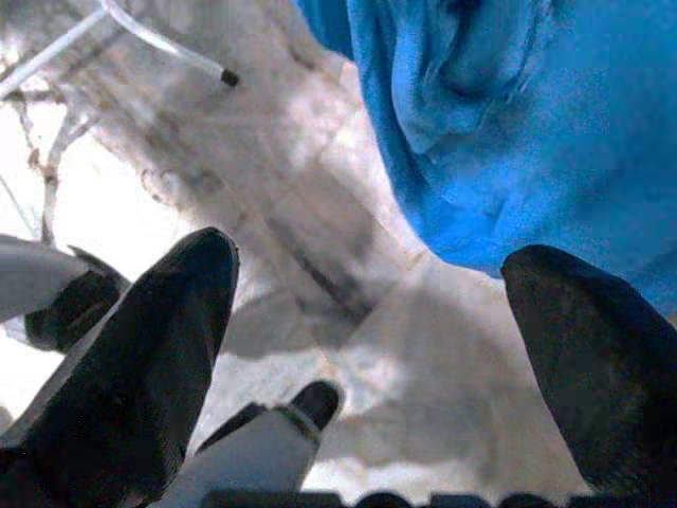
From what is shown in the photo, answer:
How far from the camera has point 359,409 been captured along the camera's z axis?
678mm

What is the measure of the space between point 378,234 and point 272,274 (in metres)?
0.194

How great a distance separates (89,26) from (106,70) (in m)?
0.096

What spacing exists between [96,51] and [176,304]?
39.42 inches

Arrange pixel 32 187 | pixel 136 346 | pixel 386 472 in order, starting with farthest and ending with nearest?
pixel 32 187 > pixel 386 472 > pixel 136 346

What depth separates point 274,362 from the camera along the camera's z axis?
69.7 centimetres

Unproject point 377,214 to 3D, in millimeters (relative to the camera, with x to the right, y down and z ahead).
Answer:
(66, -63, 748)

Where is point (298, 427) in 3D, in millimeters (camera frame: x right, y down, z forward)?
(-37, 160, 389)

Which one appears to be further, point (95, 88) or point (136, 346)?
point (95, 88)

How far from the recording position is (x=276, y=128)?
2.613 feet

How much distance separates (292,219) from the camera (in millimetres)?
753

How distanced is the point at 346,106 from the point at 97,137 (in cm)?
47.8

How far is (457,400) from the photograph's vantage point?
2.222ft

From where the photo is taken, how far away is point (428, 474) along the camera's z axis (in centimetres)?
65.2

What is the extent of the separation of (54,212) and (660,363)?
0.926 meters

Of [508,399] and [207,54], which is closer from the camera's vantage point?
[508,399]

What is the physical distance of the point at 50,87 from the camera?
33.28 inches

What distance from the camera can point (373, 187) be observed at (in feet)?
2.493

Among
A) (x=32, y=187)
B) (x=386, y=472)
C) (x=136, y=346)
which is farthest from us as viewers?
(x=32, y=187)

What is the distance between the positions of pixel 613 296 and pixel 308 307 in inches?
25.87

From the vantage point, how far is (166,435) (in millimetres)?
70

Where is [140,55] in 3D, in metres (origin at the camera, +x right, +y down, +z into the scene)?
(-0.398, -0.389, 0.853)

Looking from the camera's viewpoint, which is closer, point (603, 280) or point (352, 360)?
point (603, 280)
